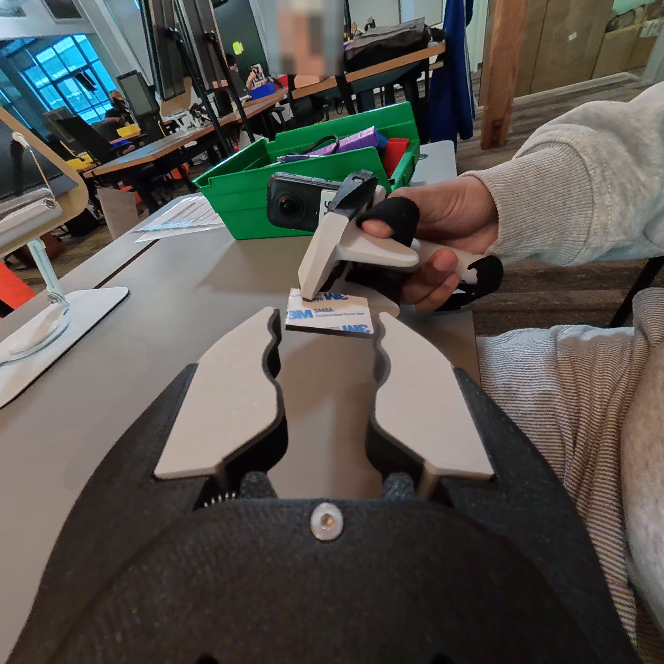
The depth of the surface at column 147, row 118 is two hundred eighty-one centimetres.
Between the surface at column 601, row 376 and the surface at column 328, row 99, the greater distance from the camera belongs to the surface at column 328, row 99.
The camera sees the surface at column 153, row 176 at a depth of two hundred thirty-four centimetres.
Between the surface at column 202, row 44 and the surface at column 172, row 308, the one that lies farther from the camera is the surface at column 202, row 44.
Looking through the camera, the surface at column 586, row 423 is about twenty-two centimetres away.
